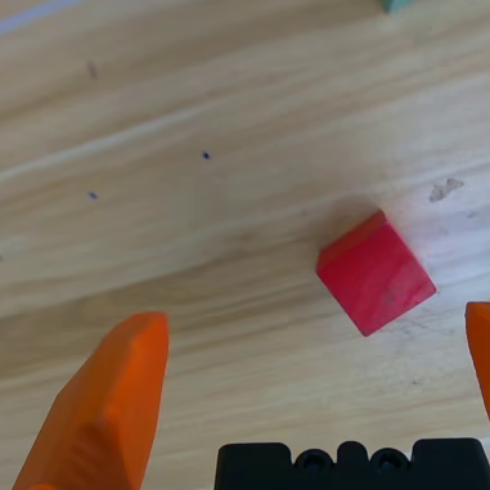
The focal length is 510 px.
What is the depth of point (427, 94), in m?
0.240
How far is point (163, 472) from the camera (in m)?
0.323
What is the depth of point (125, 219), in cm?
27.5
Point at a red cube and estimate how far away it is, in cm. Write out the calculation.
Location: (376, 274)
Edges: (336, 300), (409, 249)
Span in the image = sqrt((409 - 336)^2 + (300 - 249)^2) = 89 px
True span ≈ 4.0 cm
Depth = focal length * true span / span in the image = 510 * 4.0 / 89 = 22.9 cm
